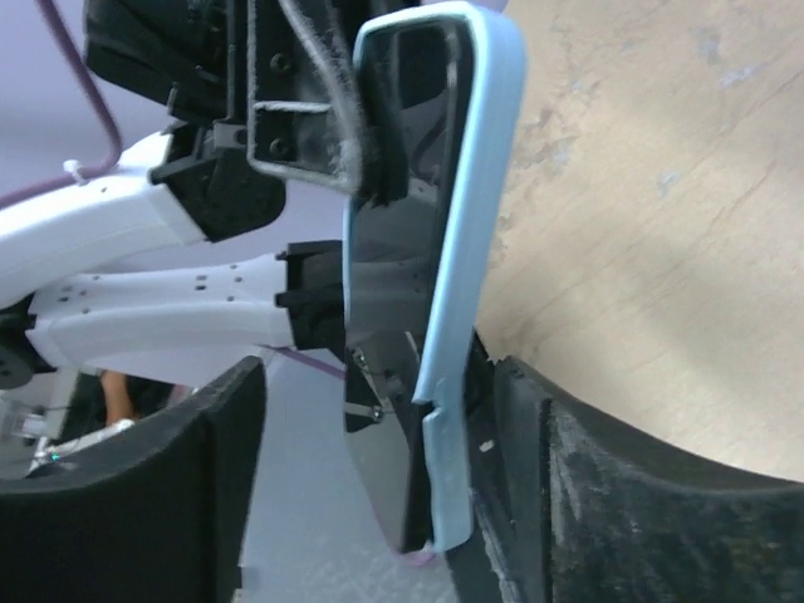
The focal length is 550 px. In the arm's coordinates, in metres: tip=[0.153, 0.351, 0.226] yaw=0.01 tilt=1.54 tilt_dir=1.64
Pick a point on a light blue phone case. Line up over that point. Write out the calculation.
Light blue phone case: pixel (500, 57)
Going straight down, the gripper lands at: (388, 368)
Error right in the picture ≈ 0.074 m
Error up in the picture ≈ 0.029 m
Picture right, in the arm's axes = (cos(yaw), sin(yaw)) = (cos(0.01), sin(0.01)) = (1.000, 0.010)
Picture up, in the arm's axes = (-sin(yaw), cos(yaw)) = (-0.010, 1.000)
Move = error right × picture right + error up × picture up = 0.074 × (1.000, 0.010) + 0.029 × (-0.010, 1.000) = (0.074, 0.030) m
New position = tip + move = (0.153, 0.351) + (0.074, 0.030) = (0.227, 0.381) m
Length of the move = √(0.074² + 0.030²) = 0.080 m
Lined up before the move (within 0.02 m)? 0.080 ≥ 0.02, so no
